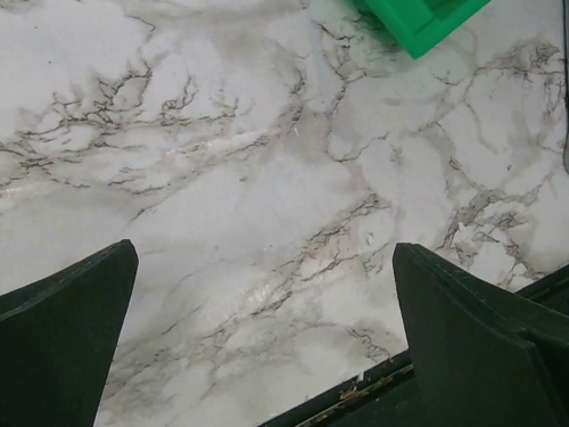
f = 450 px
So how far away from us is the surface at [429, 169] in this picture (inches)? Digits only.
13.9
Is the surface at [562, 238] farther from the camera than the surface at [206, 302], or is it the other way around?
surface at [562, 238]
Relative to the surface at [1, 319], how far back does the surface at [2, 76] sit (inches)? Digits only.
5.6
